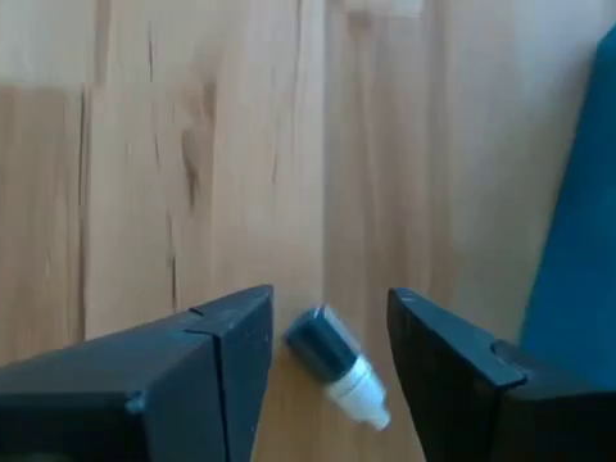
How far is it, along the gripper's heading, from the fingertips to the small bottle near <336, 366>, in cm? That'd be 3.0 cm.
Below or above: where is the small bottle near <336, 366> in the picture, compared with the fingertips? In the picture, the small bottle near <336, 366> is below the fingertips.
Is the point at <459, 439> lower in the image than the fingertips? Yes.
